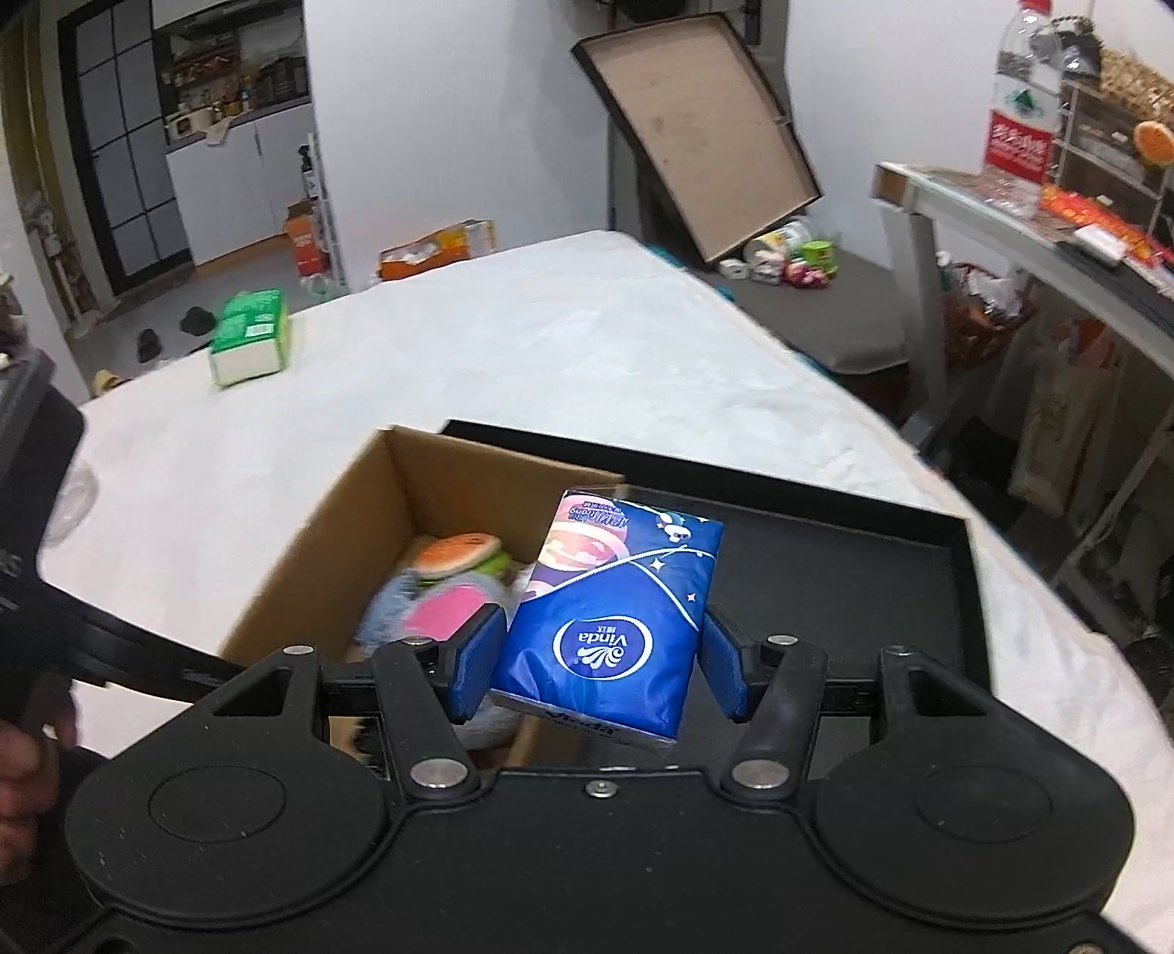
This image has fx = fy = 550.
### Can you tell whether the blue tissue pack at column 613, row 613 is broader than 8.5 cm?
no

